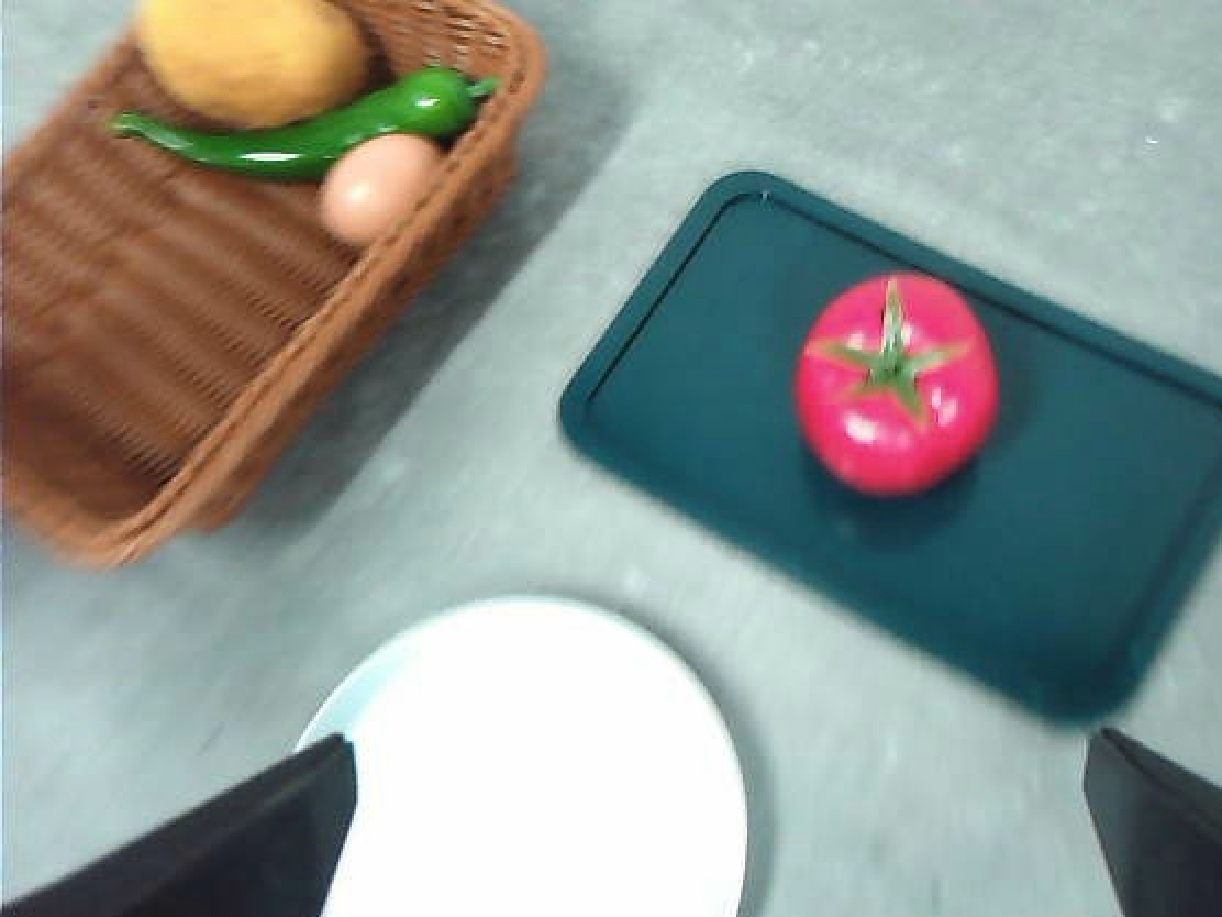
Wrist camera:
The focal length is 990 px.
<question>Could you tell me whether the tomato near (895, 372) would fit into a gap 6 inches wide? Reply YES or NO.</question>
<answer>YES.</answer>
<question>will need to grip the tray near (1042, 570), how wide is it
Reply in plain English.</question>
<answer>Side to side, the width of the tray near (1042, 570) is about 6.2 inches.</answer>
<question>Longest side of the tray near (1042, 570) — how long? Reply in plain English.</question>
<answer>The true length of the tray near (1042, 570), not its pixel size, is 10.3 inches.</answer>
<question>depth from camera for the tomato near (895, 372)
Reply in plain English.</question>
<answer>Looking through the camera, the tomato near (895, 372) is about 14.1 inches away.</answer>
